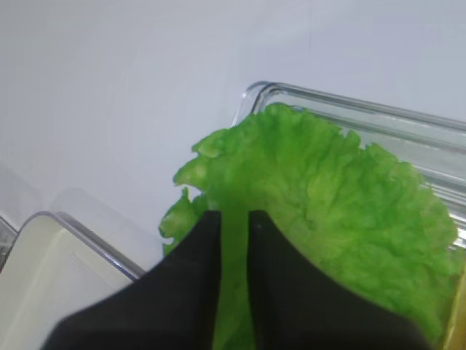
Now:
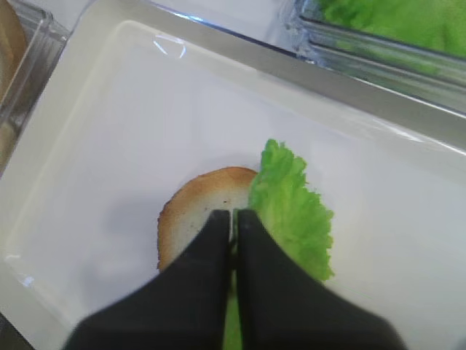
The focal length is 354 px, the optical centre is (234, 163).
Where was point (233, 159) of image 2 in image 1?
out of view
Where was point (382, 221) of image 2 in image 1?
out of view
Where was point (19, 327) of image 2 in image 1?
out of view
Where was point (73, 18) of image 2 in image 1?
[24, 214]
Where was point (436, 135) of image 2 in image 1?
out of view
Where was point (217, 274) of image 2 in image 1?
on the gripper
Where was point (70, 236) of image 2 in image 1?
out of view
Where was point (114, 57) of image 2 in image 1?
[53, 266]
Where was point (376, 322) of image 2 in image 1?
on the gripper
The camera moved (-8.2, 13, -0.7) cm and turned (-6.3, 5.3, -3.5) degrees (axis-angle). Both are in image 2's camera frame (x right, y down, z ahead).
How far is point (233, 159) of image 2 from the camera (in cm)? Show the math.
Same point in image 1: out of view, so can't triangulate
Depth by eye ≈ 24.2 cm
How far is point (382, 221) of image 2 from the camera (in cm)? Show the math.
Same point in image 1: out of view, so can't triangulate
Depth by eye ≈ 20.2 cm
